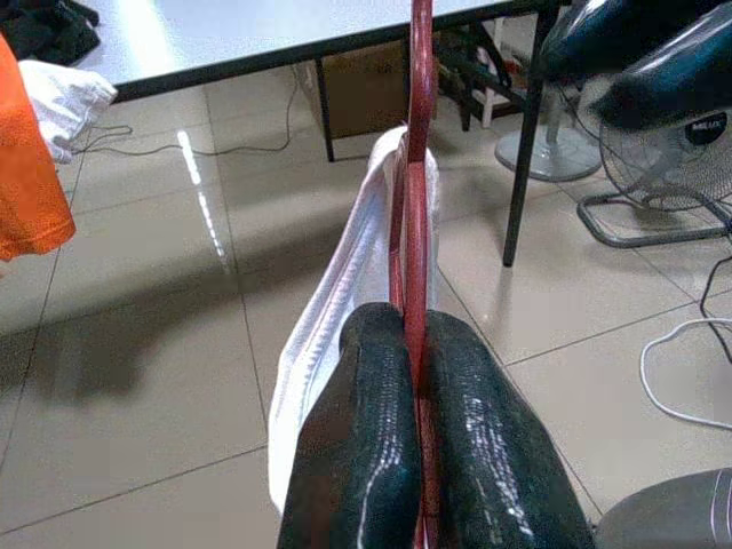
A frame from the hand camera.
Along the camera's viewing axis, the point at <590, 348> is 107.7 cm out.
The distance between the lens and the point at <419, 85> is 8.1 cm.
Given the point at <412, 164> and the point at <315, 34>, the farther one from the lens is the point at <315, 34>.
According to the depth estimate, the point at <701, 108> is 10.4 cm from the camera.
